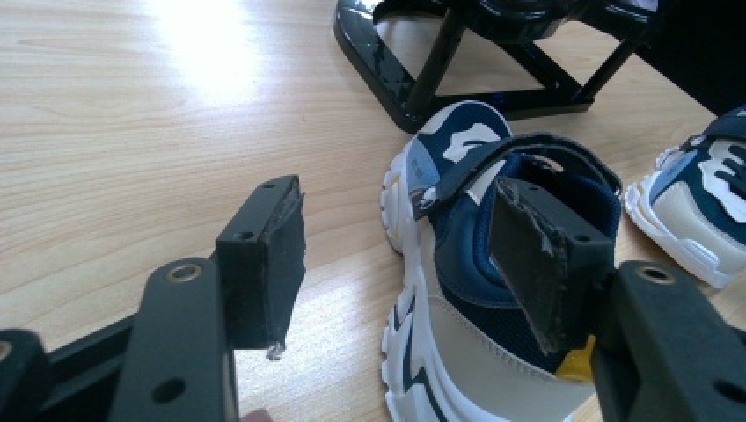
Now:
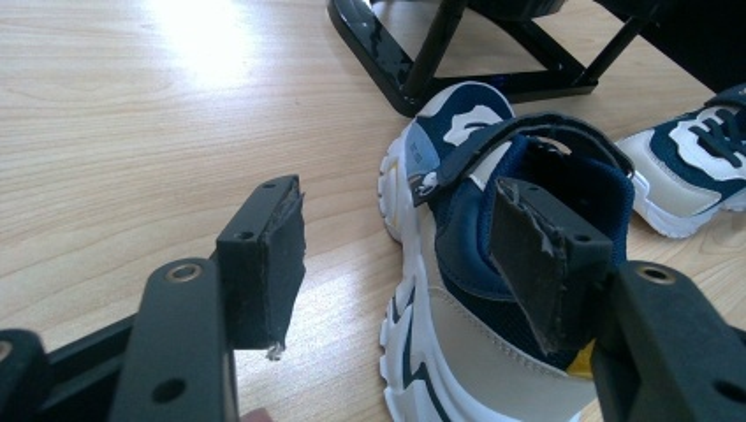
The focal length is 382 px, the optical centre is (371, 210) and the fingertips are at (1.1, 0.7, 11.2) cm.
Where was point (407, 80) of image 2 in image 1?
[409, 97]
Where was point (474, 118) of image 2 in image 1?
[472, 136]
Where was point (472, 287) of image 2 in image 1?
[468, 295]
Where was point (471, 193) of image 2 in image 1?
[468, 208]
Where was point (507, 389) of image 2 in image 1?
[502, 392]
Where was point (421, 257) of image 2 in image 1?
[421, 268]
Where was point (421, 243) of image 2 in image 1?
[421, 254]
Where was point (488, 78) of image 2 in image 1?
[488, 95]
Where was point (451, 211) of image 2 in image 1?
[449, 225]
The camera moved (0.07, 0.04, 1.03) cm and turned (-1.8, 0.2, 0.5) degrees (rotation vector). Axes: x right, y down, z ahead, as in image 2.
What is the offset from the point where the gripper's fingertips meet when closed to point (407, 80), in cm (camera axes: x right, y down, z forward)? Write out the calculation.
Same point in image 1: (409, 97)
Lens distortion: small
Corrected for the turn = (409, 97) rotated by (1.8, -0.2, -0.5) degrees = (407, 84)
Parallax in y = 84 − 80 = 4 px, too small to triangulate
Depth by eye ≈ 27.6 cm
Right of the camera = (x − centre x) × depth ÷ focal length = (407 − 371) × 27.6 ÷ 382 = 2.6 cm
Down from the camera = (y − centre y) × depth ÷ focal length = (80 − 210) × 27.6 ÷ 382 = -9.4 cm
Offset = (right, down, depth) − fingertips = (2.6, -9.4, 27.6) − (1.1, 0.7, 11.2) = (1.5, -10.1, 16.4) cm
Between the fingers? no
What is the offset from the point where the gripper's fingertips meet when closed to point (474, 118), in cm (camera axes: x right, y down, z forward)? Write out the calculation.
Same point in image 1: (472, 136)
Lens distortion: small
Corrected for the turn = (472, 136) rotated by (1.8, -0.2, -0.5) degrees = (471, 123)
Parallax in y = 123 − 118 = 5 px, too small to triangulate
Depth by eye ≈ 22.1 cm
Right of the camera = (x − centre x) × depth ÷ focal length = (474 − 371) × 22.1 ÷ 382 = 6.0 cm
Down from the camera = (y − centre y) × depth ÷ focal length = (118 − 210) × 22.1 ÷ 382 = -5.3 cm
Offset = (right, down, depth) − fingertips = (6.0, -5.3, 22.1) − (1.1, 0.7, 11.2) = (4.9, -6.0, 10.9) cm
Between the fingers? no
